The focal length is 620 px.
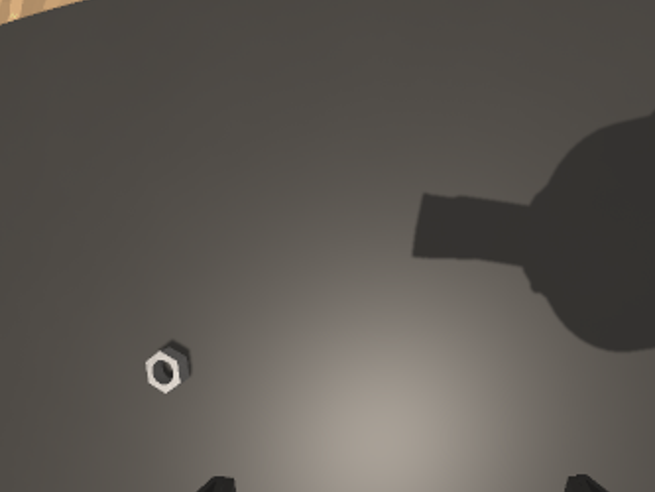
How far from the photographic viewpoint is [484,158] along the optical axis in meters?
0.217

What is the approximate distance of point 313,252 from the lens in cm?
23.8

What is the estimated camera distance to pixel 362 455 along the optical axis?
237mm

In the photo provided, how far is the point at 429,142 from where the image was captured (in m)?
0.223

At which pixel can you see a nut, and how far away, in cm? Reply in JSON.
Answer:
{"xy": [158, 369], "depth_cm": 25.8}

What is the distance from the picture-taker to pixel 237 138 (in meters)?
0.245

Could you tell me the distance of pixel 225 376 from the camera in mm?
253

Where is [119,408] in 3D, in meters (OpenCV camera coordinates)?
(-0.098, 0.073, 0.271)

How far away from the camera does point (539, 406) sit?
8.46 inches

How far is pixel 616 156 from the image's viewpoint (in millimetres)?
203

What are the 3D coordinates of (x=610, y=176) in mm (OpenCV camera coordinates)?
(99, -27, 204)
